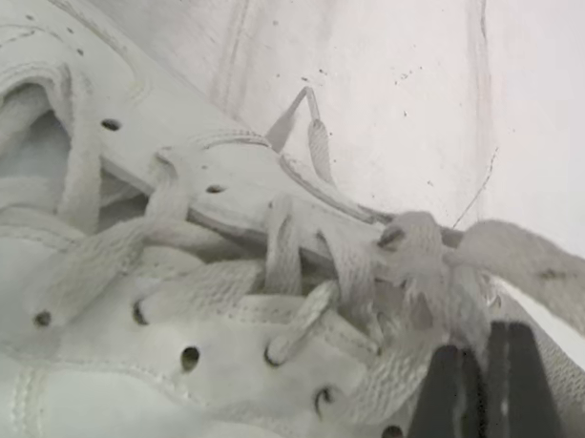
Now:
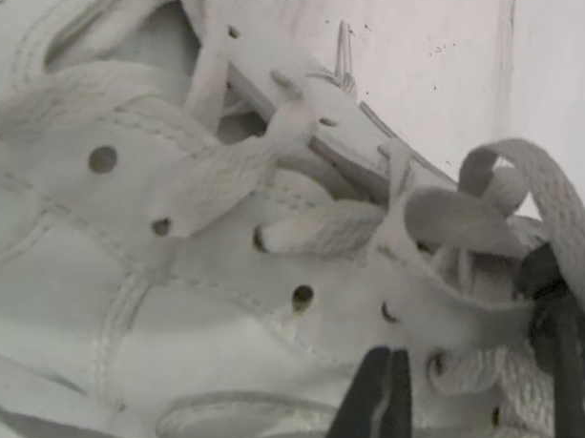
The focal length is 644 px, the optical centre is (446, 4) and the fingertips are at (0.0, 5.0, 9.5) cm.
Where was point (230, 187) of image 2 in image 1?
[96, 273]
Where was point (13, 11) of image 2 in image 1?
out of view
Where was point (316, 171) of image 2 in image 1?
[189, 241]
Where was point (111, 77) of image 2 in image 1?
out of view
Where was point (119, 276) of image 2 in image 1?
[17, 368]
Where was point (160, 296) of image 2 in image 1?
[57, 379]
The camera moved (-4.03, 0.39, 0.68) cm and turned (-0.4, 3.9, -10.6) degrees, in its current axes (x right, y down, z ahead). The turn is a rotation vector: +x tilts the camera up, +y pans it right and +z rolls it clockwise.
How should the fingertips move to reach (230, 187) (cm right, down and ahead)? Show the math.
Match in image 1: (96, 273)
Lens distortion: small
With the camera's turn undone = (96, 273) rotated by (0.4, -3.9, 10.6) degrees = (-8, 203)
Disparity in x = -8 − 230 = -238 px
Pixels from centre = -8 − 446 = -454 px
Depth = (focal length × move right − pixels from centre × move ahead) / disparity = (644 × (-4.03) − (-454) × 0.68) / (-238) = (-2595.32 − (-308.72)) / (-238) = -2286.6 / (-238) = 9.6 cm
Right of the camera = (x − centre x) × depth / focal length = (230 − 446) × 9.6 / 644 = -3.2 cm
Down from the camera = (y − centre y) × depth / focal length = (187 − 4) × 9.6 / 644 = 2.7 cm
Offset = (right, down, depth) − fingertips = (-3.2, 2.7, 9.6) − (0.0, 5.0, 9.5) = (-3.2, -2.3, 0.1) cm
Between the fingers? no
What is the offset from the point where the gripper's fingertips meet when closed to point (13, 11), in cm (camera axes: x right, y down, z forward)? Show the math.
Match in image 1: out of view, so can't triangulate
Depth by eye ≈ 9.5 cm
Right of the camera = (x − centre x) × depth / focal length = (13 − 446) × 9.5 / 644 = -6.4 cm
Down from the camera = (y − centre y) × depth / focal length = (11 − 4) × 9.5 / 644 = 0.1 cm
Offset = (right, down, depth) − fingertips = (-6.4, 0.1, 9.5) − (0.0, 5.0, 9.5) = (-6.4, -4.9, 0.0) cm
Between the fingers? no
